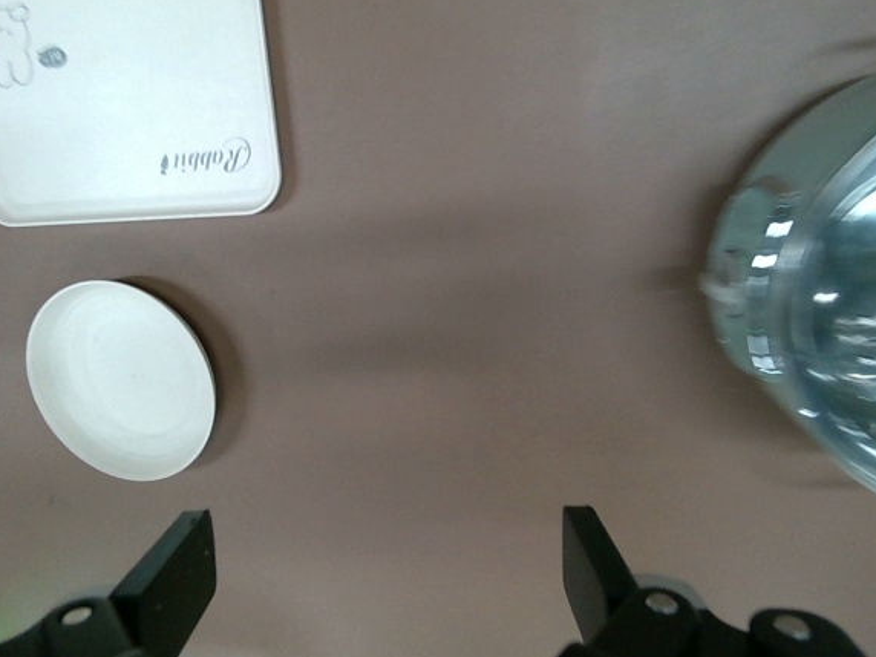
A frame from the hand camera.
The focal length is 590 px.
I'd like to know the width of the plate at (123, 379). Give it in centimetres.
Around 20.5 centimetres across.
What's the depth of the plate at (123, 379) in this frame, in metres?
The camera is 0.577 metres from the plate at (123, 379).
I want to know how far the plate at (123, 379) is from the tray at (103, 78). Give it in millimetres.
It's about 277 millimetres.
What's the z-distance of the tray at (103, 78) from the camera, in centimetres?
Close to 49.1 centimetres.
